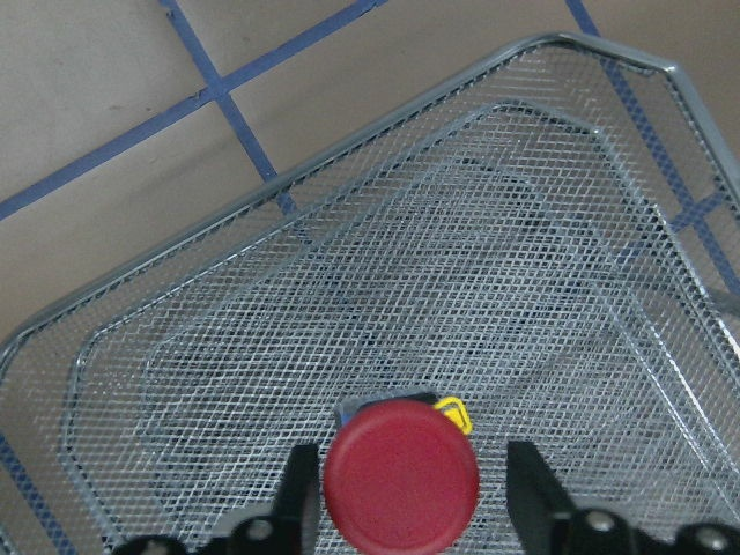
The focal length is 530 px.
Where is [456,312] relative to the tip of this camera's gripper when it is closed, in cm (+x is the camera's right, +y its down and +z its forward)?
(3.8, -3.6, 16.7)

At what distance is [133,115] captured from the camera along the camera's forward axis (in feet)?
1.133

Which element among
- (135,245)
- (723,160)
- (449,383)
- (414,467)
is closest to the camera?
(414,467)

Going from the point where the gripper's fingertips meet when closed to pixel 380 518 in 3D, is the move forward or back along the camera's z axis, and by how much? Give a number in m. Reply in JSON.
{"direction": "back", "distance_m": 0.021}

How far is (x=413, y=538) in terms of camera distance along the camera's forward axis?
138 mm

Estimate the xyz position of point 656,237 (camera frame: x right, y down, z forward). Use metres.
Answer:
(0.122, -0.016, 0.233)

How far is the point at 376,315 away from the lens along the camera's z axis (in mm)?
330

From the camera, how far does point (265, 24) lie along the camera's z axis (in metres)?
0.350

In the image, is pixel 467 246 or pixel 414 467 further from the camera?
pixel 467 246

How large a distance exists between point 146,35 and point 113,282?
22.8cm

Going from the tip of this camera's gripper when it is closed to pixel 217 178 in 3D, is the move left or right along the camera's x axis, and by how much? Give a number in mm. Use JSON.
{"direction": "left", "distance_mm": 114}

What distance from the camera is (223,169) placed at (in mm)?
348

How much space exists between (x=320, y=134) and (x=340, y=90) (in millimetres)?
32

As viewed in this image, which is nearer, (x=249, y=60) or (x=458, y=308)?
(x=458, y=308)

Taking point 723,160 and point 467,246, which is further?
point 467,246

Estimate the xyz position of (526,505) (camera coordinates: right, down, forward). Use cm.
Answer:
(3.7, 5.8, 13.3)

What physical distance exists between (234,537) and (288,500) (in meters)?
0.015

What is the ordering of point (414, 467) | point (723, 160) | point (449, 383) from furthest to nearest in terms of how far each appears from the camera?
point (449, 383) → point (723, 160) → point (414, 467)

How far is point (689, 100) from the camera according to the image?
0.571 ft

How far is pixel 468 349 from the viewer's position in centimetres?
32.2

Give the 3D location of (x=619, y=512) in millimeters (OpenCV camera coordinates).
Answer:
(55, 55, 122)

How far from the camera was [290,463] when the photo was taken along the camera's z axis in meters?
0.138

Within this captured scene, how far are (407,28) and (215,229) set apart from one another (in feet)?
0.748

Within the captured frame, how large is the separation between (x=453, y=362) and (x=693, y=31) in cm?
28.1

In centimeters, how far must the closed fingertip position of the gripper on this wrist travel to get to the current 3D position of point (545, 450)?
18.5

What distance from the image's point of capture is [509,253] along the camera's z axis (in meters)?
0.326

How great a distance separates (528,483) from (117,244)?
304 millimetres
